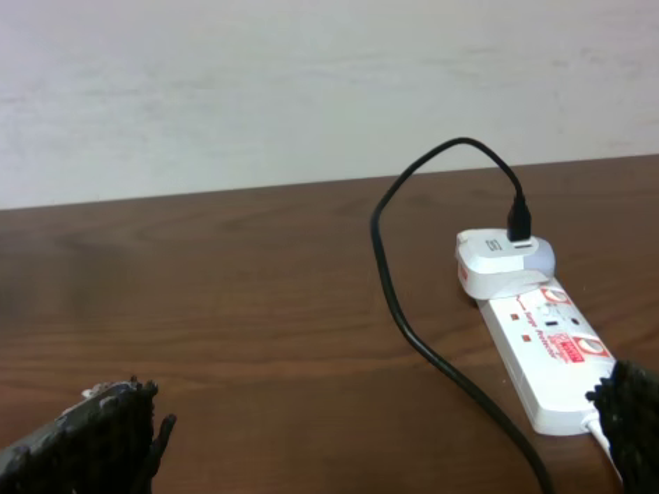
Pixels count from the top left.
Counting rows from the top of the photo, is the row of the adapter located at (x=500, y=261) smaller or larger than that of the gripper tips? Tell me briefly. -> The row number is smaller for the adapter located at (x=500, y=261).
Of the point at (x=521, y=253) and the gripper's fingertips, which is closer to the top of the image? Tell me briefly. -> The point at (x=521, y=253) is closer to the top edge than the gripper's fingertips.
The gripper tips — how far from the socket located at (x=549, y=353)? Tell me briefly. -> 226 mm away.
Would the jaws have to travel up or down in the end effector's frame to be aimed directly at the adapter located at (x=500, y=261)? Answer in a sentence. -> Move down.
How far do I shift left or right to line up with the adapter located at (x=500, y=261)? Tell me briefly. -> Looks like 102 mm right.
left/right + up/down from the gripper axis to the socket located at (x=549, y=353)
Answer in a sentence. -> You'd move 116 mm right and 107 mm down.
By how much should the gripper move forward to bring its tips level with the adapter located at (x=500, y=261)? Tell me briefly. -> 237 mm more.
